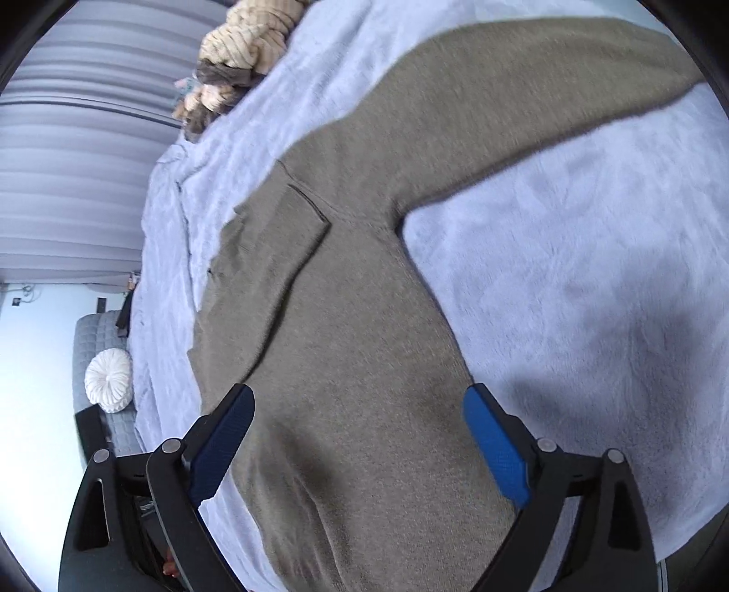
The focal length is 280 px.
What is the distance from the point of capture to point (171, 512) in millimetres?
41

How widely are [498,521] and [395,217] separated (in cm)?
21.1

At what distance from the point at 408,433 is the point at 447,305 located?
0.285 feet

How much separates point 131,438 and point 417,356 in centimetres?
157.9

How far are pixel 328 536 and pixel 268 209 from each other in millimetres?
353

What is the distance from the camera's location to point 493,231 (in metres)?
0.146

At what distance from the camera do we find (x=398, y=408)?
179 mm

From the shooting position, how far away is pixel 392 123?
18.8cm

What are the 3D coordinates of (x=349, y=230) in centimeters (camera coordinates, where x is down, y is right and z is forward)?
(-6.6, -0.7, 21.9)

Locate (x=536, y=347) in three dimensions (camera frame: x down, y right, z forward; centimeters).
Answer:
(1.8, 9.3, 12.5)

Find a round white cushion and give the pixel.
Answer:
[110, 378]

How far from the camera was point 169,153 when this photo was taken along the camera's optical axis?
0.914 meters

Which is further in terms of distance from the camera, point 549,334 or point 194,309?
point 194,309

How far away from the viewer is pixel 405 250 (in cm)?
19.1

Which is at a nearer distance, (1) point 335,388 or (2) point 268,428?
(1) point 335,388

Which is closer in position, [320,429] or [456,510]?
[456,510]

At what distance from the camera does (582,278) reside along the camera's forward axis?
0.107 metres

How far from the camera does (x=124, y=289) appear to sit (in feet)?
5.971
